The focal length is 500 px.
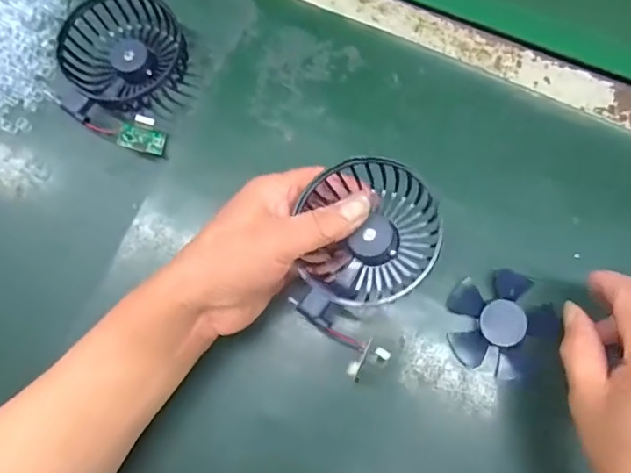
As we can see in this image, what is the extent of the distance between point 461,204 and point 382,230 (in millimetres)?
95

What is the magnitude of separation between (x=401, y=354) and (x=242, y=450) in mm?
123

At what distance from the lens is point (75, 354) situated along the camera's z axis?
294mm

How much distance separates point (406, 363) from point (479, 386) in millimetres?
52

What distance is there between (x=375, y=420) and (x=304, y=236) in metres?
0.14

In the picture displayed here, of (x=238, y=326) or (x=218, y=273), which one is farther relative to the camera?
(x=238, y=326)

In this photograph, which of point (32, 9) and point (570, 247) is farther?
point (32, 9)

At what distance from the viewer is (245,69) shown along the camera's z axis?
392mm

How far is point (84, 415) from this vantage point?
11.21 inches

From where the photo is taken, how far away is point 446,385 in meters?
0.33

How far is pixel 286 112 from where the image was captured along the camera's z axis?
0.38 m

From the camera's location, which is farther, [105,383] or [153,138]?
[153,138]

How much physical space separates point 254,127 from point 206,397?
0.20m

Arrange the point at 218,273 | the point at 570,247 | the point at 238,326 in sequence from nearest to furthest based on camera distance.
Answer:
the point at 218,273 < the point at 238,326 < the point at 570,247

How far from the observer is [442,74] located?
14.73 inches

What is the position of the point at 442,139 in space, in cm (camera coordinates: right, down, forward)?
(9.6, -7.4, 36.8)

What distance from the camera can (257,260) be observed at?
0.28 m

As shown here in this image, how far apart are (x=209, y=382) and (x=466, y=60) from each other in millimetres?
307

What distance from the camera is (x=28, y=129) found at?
1.306 ft

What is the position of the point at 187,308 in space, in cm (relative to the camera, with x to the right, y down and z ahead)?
(-7.1, 4.0, 28.2)

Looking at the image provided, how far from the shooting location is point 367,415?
33.2cm

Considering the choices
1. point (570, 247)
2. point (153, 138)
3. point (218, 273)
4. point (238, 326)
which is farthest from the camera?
point (153, 138)

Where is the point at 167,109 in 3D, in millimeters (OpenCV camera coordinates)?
(-113, -97, 390)
